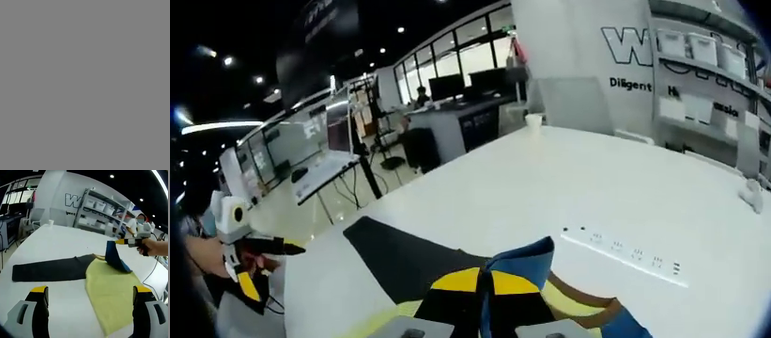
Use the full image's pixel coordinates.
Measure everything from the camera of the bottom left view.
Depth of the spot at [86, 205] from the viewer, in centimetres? 179.8
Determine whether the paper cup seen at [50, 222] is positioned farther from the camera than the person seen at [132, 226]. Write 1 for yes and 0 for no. 0
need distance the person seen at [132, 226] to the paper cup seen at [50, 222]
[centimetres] 164.4
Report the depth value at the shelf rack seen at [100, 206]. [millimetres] 1845
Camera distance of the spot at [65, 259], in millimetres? 363
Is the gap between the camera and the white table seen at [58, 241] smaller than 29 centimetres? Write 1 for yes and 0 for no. 0
